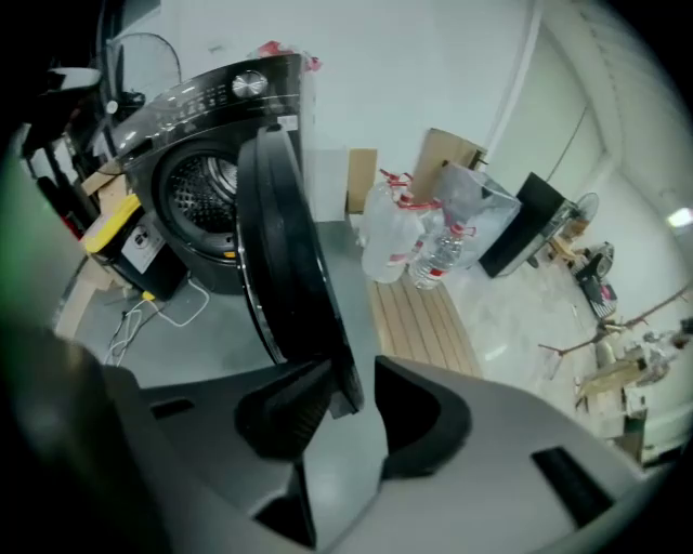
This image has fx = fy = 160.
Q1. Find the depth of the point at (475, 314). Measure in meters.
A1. 1.124 m.

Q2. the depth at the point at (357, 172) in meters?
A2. 1.088 m.

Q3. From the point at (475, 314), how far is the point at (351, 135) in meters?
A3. 1.618 m.

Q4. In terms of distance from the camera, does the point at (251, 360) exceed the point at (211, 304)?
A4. No.

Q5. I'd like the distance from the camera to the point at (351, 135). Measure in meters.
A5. 0.882 m.

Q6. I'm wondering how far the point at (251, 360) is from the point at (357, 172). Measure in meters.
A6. 1.330 m.

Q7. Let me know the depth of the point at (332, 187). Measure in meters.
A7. 1.105 m.

